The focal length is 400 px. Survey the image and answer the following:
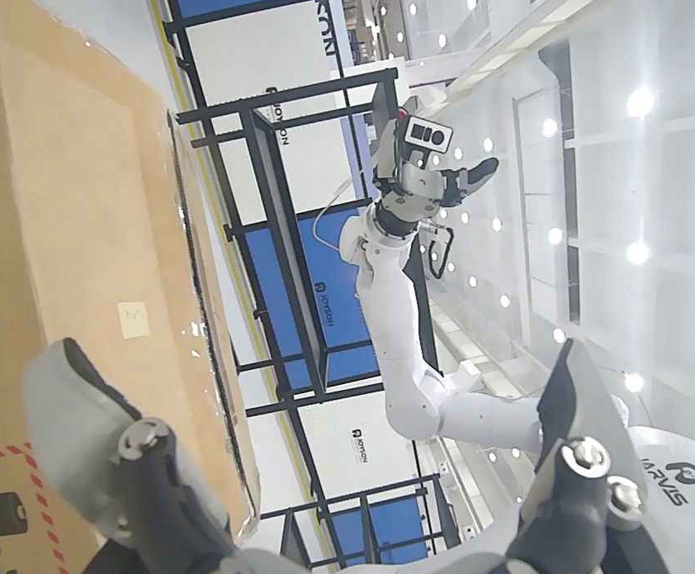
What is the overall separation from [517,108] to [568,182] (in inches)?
45.94

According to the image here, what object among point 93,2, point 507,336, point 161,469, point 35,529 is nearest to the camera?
point 161,469

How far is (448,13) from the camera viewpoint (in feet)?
16.90

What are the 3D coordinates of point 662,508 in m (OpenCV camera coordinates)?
(0.289, 0.201, 0.317)

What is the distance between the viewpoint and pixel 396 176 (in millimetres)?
470

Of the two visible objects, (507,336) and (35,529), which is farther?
(507,336)

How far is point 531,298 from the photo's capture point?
5.45m

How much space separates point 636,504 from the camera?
0.221 feet

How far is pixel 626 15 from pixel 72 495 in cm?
544.9

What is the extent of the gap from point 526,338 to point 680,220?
7.789ft

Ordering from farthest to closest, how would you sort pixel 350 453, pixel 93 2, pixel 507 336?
1. pixel 507 336
2. pixel 350 453
3. pixel 93 2

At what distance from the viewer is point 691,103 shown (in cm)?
352.9

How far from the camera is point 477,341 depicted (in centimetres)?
619.8

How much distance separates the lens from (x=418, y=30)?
17.502 ft

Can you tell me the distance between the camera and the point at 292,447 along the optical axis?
322.8 centimetres

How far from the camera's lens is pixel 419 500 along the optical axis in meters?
3.37

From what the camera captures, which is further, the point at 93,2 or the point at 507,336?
the point at 507,336

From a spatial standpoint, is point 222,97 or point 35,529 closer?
point 35,529

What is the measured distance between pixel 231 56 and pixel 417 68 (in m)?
2.98

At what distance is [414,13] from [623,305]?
451.9cm

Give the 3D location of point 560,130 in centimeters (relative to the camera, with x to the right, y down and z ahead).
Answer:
(253.0, -186.4, 468.6)

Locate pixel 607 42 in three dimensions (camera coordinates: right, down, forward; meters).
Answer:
(2.695, -2.546, 4.032)

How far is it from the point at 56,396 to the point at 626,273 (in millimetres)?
5446
